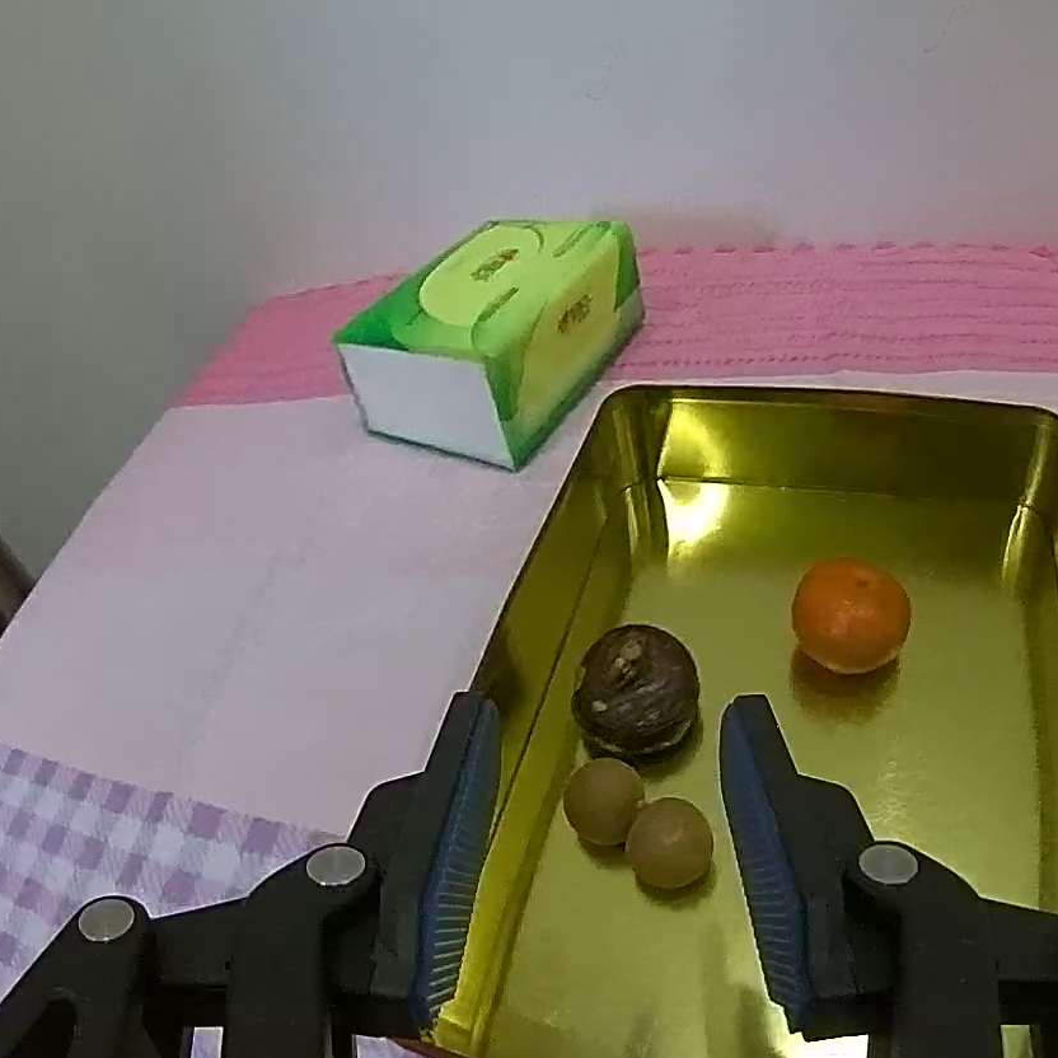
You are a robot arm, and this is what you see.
What is the larger object in real life, the orange near (x=848, y=613) or the green tissue box near (x=501, y=331)?
[A] the orange
[B] the green tissue box
-> [B]
Horizontally in the image, is the dark brown fruit near (x=636, y=682) on the left or the right of the gold tray near (x=989, y=750)?
[A] right
[B] left
-> [B]
Against the gold tray near (x=989, y=750), is the green tissue box near (x=501, y=331) positioned right or left in this shot?
[A] right
[B] left
-> [B]
The orange near (x=848, y=613) is the destination. Which way should the green tissue box near (x=501, y=331) be pushed: left or right?
[A] right
[B] left
-> [A]
